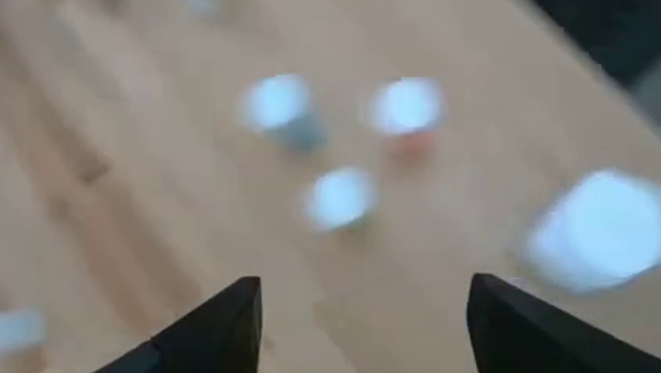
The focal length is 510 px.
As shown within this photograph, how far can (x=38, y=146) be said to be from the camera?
0.523 metres

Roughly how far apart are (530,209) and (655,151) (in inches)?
2.75

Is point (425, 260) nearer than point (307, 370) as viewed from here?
Yes

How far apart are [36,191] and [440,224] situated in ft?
1.410

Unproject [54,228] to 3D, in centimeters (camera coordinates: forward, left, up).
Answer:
(50.5, 28.0, -4.2)

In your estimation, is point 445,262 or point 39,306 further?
point 39,306

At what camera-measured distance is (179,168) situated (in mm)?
487

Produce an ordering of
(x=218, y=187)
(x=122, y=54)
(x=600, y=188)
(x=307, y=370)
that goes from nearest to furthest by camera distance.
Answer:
(x=600, y=188), (x=307, y=370), (x=218, y=187), (x=122, y=54)

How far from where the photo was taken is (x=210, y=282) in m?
0.464

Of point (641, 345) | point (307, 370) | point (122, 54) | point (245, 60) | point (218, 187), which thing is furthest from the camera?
point (122, 54)

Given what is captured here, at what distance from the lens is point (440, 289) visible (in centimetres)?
28.4

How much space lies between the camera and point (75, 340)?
481 mm

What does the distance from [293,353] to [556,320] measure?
0.384m

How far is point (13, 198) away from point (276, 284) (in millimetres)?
300

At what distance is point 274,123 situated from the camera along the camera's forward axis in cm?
24.9

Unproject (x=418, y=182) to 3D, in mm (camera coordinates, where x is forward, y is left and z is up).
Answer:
(295, -51, 2)

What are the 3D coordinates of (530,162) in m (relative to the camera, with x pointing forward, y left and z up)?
(0.284, -0.110, 0.013)

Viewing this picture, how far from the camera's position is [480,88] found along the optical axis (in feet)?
0.970

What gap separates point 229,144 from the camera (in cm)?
48.1

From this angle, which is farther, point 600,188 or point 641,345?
point 641,345

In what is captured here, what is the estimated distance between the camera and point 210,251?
46.8 cm

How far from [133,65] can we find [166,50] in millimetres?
38

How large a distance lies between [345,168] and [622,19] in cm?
73.0
